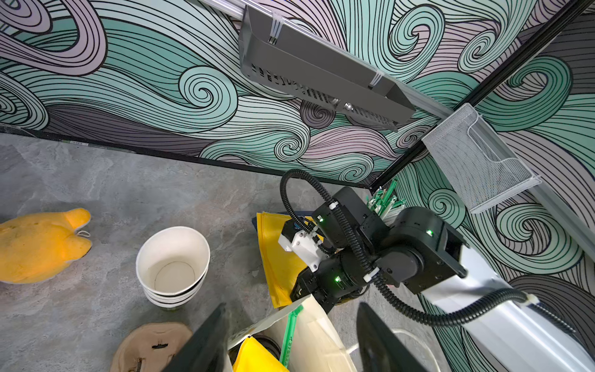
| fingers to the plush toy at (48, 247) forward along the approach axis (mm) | 195 |
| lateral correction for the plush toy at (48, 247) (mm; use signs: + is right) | -375 |
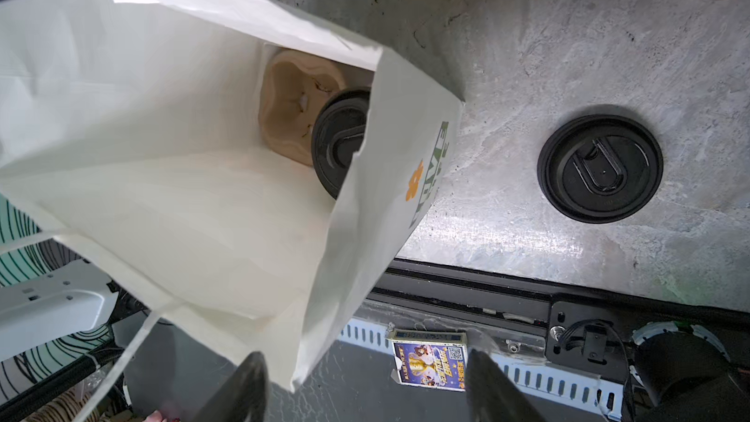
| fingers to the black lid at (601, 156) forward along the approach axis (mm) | 182 |
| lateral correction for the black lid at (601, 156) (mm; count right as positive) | 200 |
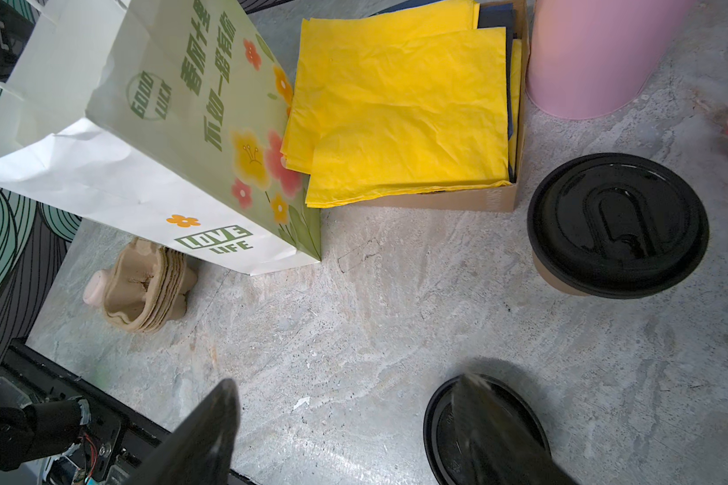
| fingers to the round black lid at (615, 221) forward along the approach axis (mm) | 97 |
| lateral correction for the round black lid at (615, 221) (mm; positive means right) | 164 |
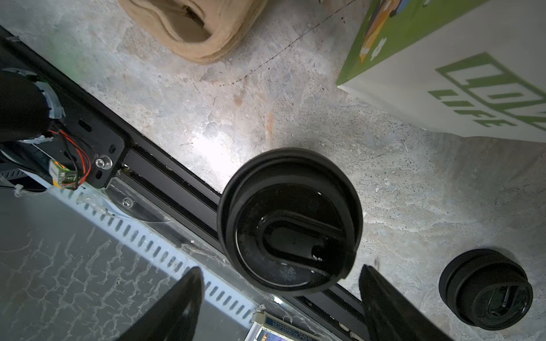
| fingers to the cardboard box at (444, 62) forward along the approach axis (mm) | 32 |
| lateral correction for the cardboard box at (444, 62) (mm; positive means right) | 73 |
